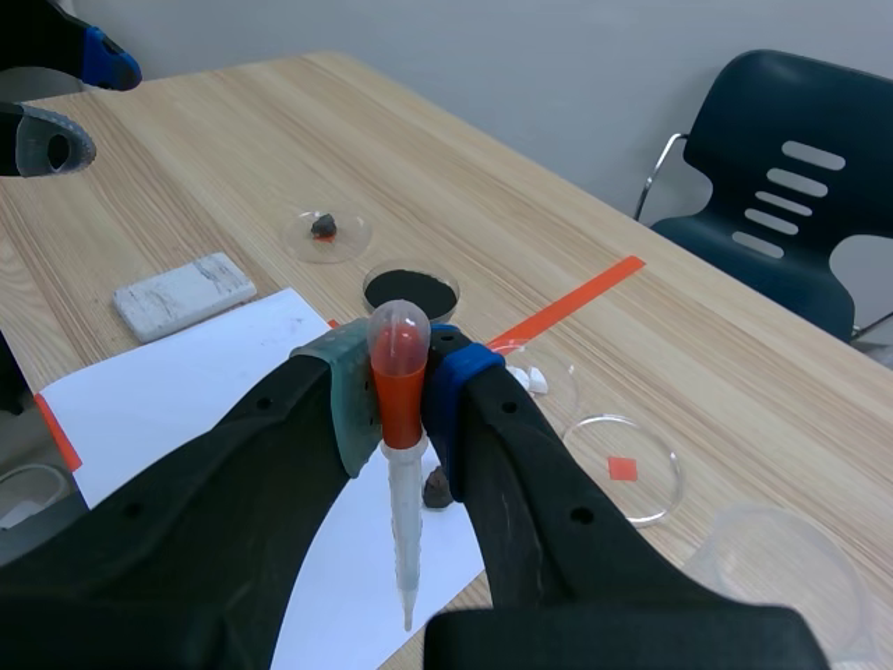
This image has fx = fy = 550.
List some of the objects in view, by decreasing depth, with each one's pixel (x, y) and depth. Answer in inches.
dark blue chair: [796, 152]; 40.0 in
clear petri dish: [353, 235]; 22.4 in
dark rock: [325, 226]; 21.9 in
clear petri dish: [426, 284]; 20.5 in
white rectangular block: [155, 307]; 17.5 in
white stone: [537, 383]; 17.5 in
clear petri dish: [558, 405]; 17.3 in
clear petri dish: [631, 464]; 16.1 in
white paper sheet: [123, 413]; 15.2 in
clear petri dish: [751, 553]; 14.5 in
dark rock: [436, 490]; 14.2 in

